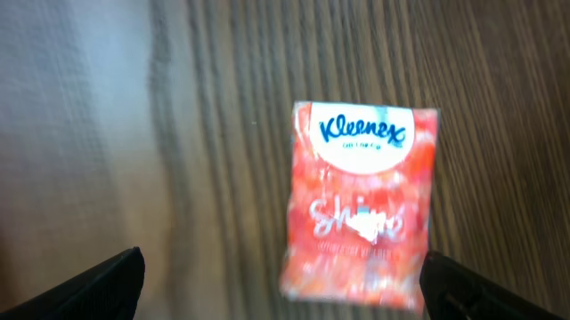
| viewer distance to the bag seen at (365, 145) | 4.1 inches. |
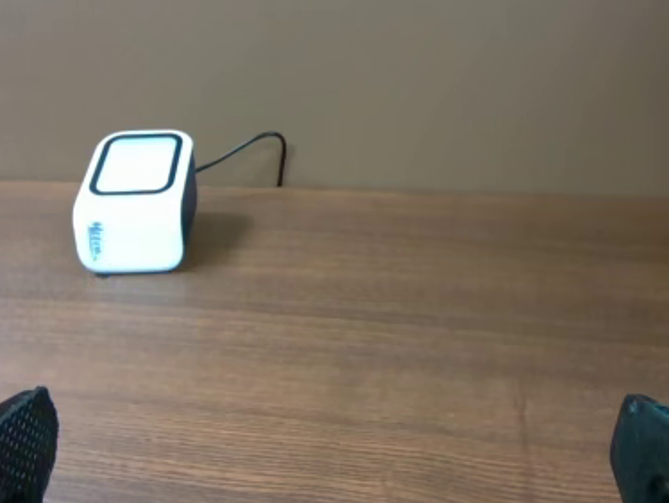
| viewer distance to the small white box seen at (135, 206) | 18.5 inches. |
